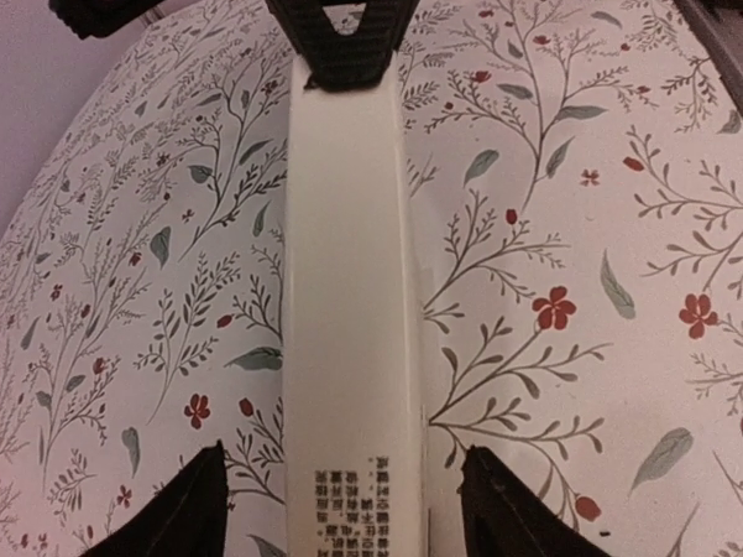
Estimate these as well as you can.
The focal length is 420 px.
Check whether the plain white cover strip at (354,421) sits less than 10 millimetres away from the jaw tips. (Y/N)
N.
